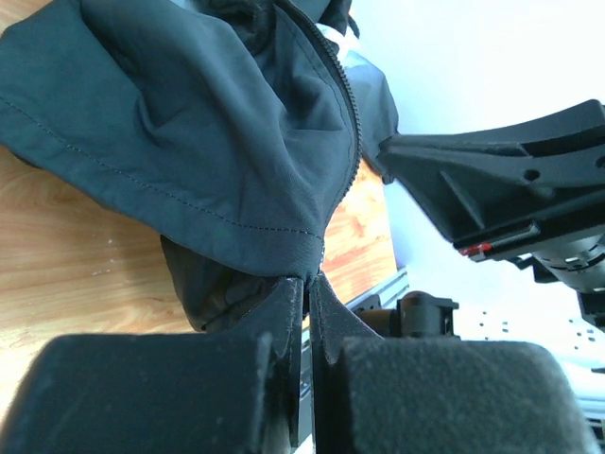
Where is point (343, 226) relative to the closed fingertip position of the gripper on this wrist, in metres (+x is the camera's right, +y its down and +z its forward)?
(0.059, -0.025, 0.458)

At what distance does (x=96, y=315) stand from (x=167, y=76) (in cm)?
16.9

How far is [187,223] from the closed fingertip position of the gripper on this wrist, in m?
0.08

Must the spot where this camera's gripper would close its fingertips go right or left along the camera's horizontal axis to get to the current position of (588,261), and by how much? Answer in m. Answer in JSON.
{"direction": "right", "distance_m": 0.178}

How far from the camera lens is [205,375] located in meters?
0.03

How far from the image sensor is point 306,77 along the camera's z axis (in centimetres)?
27.0

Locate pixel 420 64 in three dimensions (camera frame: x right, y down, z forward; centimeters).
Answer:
(24.1, -35.7, 79.1)

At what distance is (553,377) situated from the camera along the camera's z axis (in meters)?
0.03

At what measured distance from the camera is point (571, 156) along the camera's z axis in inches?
7.53

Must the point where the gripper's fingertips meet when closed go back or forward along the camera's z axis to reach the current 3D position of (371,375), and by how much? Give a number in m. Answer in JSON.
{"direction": "back", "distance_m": 0.117}

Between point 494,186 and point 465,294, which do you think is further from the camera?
point 465,294

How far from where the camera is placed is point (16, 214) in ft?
0.73

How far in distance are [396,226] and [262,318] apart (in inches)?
31.22

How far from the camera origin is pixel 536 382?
32 mm

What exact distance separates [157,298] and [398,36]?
0.77 m

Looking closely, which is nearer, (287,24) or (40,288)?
(40,288)

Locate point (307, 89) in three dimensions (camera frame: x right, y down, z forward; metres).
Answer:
(0.000, -0.100, 0.261)

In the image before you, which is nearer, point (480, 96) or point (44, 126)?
point (44, 126)

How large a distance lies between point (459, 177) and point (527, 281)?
651mm

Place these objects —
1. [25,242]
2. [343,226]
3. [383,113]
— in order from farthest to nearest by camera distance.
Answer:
[383,113] → [343,226] → [25,242]

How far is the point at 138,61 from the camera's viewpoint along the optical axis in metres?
0.23

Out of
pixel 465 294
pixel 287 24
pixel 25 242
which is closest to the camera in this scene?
pixel 25 242

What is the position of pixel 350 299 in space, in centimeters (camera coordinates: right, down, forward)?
(6.8, 11.1, 59.7)

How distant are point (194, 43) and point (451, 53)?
709 mm

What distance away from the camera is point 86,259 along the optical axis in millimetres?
255

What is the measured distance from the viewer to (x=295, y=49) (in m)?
0.29

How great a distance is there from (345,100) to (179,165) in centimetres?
12.7
